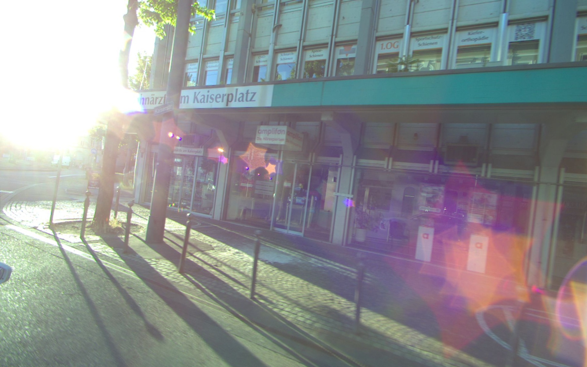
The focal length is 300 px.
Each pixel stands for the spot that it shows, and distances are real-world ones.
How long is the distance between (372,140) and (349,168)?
120 cm

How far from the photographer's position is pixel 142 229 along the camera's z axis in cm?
803

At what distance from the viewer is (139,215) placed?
10269 millimetres

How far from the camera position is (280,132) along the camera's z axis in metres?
8.33

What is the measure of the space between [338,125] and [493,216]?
4425mm

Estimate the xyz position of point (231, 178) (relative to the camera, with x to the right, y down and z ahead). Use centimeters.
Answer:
(-228, -45, 1083)

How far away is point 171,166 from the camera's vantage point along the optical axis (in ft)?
21.8

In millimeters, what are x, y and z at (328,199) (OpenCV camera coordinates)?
(1088, 249, 9716)

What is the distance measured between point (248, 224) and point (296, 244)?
3115 mm

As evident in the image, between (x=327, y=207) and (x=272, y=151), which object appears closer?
(x=327, y=207)

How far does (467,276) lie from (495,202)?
202 centimetres

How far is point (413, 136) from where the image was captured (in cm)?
864

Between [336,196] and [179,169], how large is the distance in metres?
7.11

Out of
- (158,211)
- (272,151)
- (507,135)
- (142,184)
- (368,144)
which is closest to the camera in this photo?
(158,211)

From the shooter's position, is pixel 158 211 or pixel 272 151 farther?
pixel 272 151

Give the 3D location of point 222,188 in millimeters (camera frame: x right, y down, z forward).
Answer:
(-2657, -108, 11021)

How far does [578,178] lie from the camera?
6.59 meters

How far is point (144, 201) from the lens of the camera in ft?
43.5

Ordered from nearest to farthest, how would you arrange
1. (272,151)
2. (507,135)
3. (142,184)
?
1. (507,135)
2. (272,151)
3. (142,184)

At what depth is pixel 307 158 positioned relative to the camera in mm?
9615

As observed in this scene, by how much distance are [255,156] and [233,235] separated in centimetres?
310

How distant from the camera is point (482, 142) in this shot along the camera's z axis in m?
7.80

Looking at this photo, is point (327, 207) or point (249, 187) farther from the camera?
point (249, 187)
